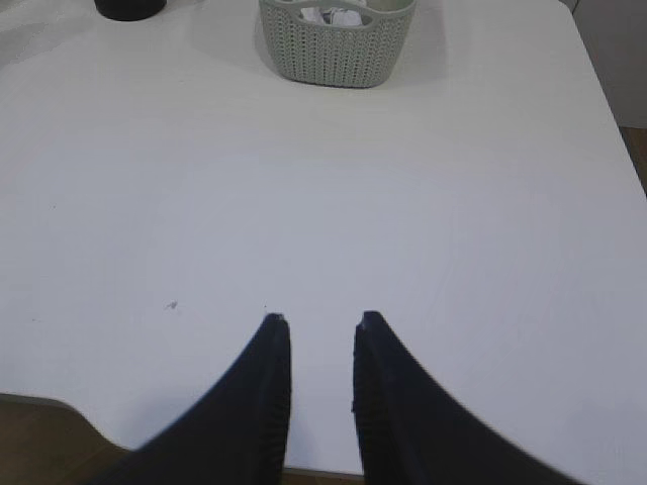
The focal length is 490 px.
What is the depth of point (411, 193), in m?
0.431
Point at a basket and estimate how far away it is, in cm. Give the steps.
Pixel: (310, 53)
Endpoints: (267, 43), (402, 43)
Size in the image = 402 - 267 = 135 px
True size: about 13.1 cm
Depth = focal length * true size / size in the image = 490 * 13.1 / 135 = 47.5 cm
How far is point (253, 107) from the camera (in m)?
0.489
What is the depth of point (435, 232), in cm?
40.7
